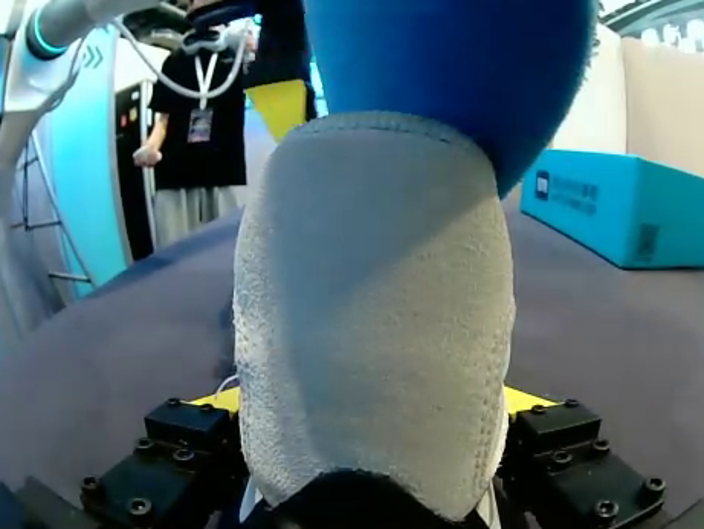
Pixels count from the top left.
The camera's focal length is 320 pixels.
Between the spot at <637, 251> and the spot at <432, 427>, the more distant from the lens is the spot at <637, 251>.
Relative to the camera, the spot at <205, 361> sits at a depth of eighteen centimetres.
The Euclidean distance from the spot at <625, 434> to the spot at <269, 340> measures seventeen centimetres.
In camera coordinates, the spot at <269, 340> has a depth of six centimetres.
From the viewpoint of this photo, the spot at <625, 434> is ten centimetres away.
